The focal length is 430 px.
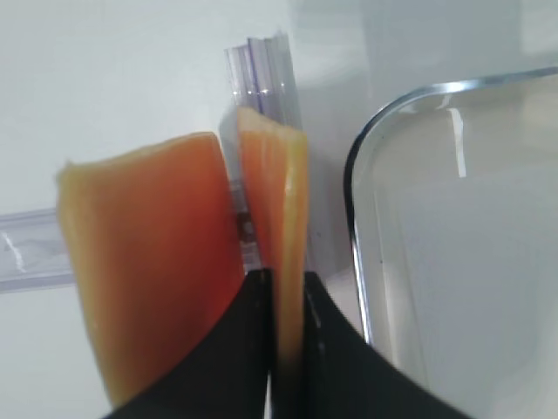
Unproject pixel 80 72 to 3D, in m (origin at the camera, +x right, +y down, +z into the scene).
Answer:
(-0.077, -0.046, 0.165)

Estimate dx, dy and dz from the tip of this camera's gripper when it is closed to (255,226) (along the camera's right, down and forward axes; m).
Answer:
(-0.010, -0.015, 0.039)

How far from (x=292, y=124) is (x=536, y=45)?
0.085 metres

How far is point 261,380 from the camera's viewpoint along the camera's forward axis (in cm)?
8.5

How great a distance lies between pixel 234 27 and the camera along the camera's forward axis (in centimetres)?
15.3

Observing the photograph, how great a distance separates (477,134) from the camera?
0.154 m

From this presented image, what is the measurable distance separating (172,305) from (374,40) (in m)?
0.109

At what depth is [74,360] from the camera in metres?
0.206

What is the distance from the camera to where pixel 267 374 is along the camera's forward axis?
98 mm

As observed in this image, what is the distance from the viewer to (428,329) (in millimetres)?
178

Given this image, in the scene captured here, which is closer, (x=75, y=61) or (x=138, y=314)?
(x=138, y=314)

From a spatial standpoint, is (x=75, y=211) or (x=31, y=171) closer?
(x=75, y=211)

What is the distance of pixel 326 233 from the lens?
17.1 centimetres

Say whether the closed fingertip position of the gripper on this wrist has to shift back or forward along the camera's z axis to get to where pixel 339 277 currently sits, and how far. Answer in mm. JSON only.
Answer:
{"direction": "forward", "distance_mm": 54}

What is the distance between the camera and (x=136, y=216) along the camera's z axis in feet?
0.293

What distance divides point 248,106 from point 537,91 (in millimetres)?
100

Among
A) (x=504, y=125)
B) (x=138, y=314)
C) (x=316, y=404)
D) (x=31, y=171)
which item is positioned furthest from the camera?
(x=31, y=171)

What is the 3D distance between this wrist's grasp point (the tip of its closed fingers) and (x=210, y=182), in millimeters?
41

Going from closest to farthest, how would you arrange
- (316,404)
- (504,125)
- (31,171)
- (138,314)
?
(316,404), (138,314), (504,125), (31,171)

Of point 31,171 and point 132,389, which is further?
point 31,171

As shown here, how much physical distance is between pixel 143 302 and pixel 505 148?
0.132 metres

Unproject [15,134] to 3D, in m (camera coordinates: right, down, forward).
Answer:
(-0.108, -0.023, 0.176)

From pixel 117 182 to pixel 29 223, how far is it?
0.129 m

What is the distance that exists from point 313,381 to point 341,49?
11.4 centimetres

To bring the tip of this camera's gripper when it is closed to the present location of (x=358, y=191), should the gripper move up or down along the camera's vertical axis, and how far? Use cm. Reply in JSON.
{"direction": "up", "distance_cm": 2.8}

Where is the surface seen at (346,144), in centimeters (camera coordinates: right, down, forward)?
(2.5, -1.7, 16.0)

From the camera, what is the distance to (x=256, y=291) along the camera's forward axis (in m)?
0.102
